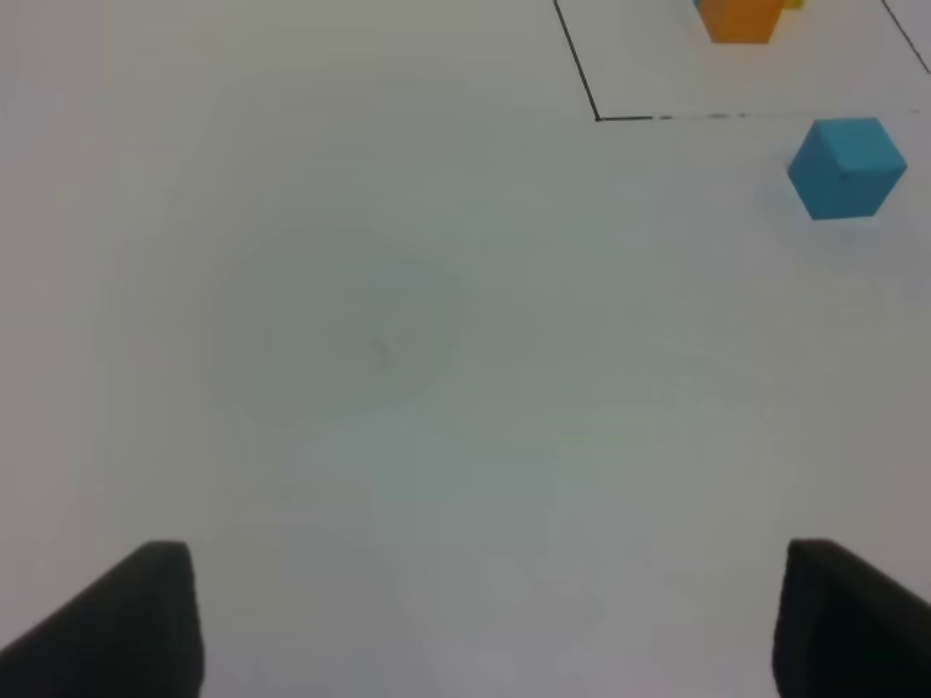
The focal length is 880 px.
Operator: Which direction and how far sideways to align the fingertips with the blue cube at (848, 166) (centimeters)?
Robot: right 19.5
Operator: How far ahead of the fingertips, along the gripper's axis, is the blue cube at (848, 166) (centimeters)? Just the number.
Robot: 36.3
